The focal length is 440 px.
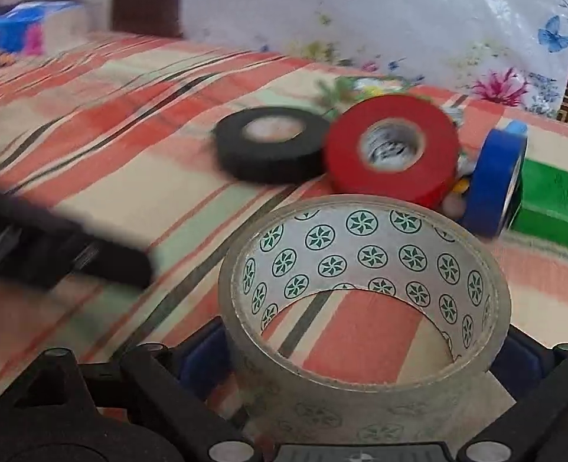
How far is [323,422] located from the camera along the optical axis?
0.092 m

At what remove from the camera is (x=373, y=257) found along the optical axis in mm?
154

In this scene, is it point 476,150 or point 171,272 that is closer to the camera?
point 171,272

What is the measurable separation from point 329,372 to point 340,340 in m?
0.015

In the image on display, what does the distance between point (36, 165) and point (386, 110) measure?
0.229 metres

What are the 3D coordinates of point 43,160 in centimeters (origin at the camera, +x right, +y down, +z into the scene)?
(-16.8, -4.5, 26.7)

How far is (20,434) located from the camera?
0.057 metres

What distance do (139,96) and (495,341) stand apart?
32.3 cm

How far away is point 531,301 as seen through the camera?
174 millimetres

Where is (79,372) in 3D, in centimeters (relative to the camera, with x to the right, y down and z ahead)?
(-4.3, 2.9, 8.1)

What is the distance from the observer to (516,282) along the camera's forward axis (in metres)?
0.184

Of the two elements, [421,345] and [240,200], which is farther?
[240,200]

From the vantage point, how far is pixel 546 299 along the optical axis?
0.174 m

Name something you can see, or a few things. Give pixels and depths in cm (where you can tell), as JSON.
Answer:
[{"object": "clear tape roll", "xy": [365, 311]}, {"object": "blue carton", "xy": [28, 25], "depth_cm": 44.5}]

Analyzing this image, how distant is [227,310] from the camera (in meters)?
0.106

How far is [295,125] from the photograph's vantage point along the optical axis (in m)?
0.269

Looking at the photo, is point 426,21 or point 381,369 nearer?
point 381,369

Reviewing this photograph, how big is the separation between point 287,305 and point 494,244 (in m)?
0.117
